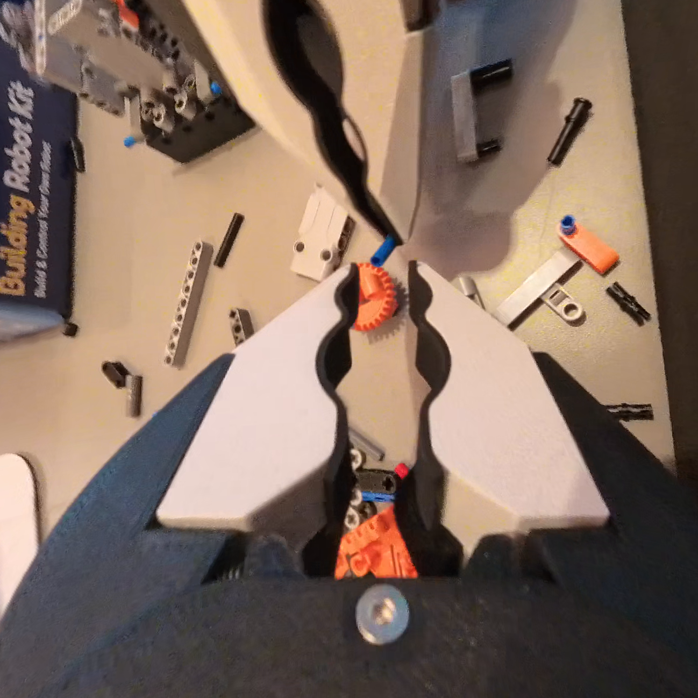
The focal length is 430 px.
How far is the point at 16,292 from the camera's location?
281mm

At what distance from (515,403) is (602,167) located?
0.398 ft

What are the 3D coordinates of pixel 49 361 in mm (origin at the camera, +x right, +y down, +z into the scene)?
(-202, 5, 319)

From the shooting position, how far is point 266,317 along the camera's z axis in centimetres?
22.5

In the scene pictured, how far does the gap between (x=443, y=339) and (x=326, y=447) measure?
0.124 ft

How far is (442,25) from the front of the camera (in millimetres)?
181

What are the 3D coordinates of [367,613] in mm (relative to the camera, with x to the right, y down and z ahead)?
(3, 30, 54)

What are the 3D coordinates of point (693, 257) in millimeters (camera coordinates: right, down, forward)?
(106, -28, 121)

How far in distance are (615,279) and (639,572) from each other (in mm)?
120

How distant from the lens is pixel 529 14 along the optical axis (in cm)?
16.2

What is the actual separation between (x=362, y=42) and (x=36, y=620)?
0.409 ft

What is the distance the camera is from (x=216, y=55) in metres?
0.122

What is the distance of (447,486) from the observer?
69 mm

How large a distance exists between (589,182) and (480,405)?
0.397 feet

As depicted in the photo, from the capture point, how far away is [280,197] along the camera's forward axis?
22.4cm

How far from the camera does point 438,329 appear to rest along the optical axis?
10.0 centimetres

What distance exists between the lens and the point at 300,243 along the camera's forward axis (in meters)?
0.210
